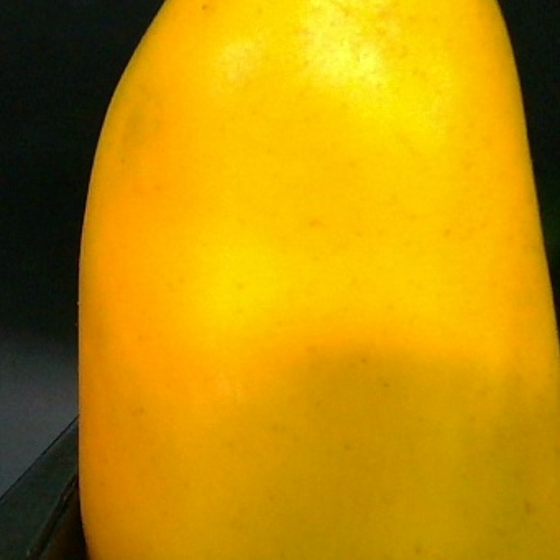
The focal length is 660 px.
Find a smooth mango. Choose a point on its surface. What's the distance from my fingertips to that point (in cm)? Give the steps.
Where the fingertips would meet: pixel (284, 413), depth ≈ 10.0 cm
Smooth mango: pixel (327, 457), depth ≈ 6.1 cm
Ahead = object depth - fingertip depth = 6.1 - 10.0 = -3.9 cm
Right of the fingertips ≈ 0.1 cm
Down from the fingertips ≈ -0.5 cm
Distance = √(ahead² + right² + down²) = √((-3.9)² + 0.1² + (-0.5)²) = 3.9 cm
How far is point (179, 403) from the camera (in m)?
0.063
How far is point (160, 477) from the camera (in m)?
0.063
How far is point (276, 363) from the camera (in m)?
0.061
